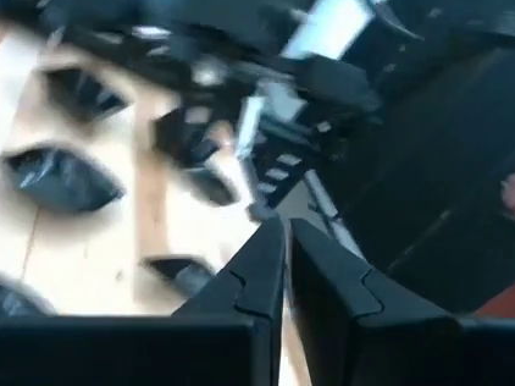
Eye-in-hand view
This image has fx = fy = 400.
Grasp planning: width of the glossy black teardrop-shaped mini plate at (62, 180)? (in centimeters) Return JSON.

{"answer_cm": 6}

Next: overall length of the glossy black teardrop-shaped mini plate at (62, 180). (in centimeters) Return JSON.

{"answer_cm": 10}

